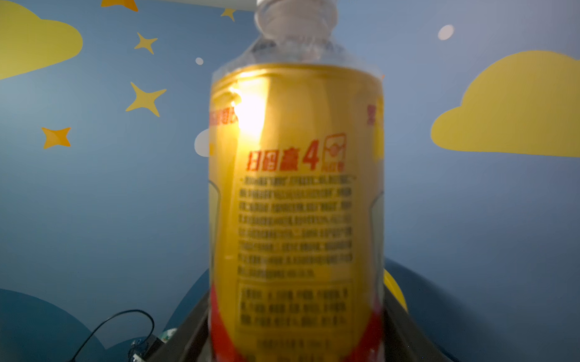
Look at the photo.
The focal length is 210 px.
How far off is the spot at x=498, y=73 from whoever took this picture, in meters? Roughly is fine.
Approx. 0.28 meters.
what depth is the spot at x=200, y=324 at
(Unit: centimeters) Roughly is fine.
Approx. 8 centimeters.
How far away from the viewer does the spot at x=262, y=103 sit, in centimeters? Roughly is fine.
Approx. 6 centimeters.
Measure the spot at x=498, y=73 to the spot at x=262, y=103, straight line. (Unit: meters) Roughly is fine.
Approx. 0.39 meters.
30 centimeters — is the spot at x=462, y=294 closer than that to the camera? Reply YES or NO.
NO.
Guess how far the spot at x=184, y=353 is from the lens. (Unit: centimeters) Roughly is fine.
Approx. 7 centimeters.
